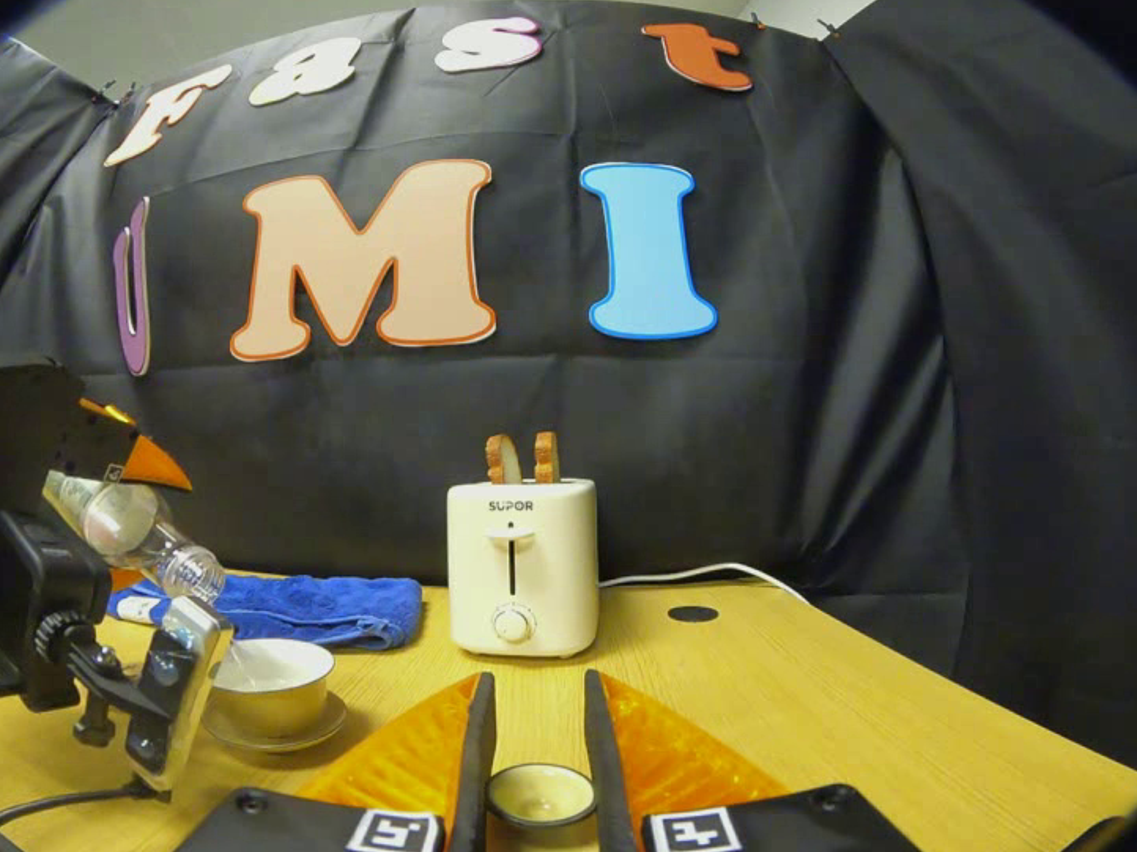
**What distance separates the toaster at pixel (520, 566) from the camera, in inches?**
16.1 inches.

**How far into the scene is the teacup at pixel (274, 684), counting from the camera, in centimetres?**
22.3 centimetres.

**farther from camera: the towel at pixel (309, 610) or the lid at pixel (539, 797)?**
The towel.

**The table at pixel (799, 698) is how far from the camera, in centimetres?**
29.5 centimetres.

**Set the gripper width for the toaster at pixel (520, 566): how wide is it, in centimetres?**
13.2 centimetres.

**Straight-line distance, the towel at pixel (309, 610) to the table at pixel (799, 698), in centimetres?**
46.1 centimetres.

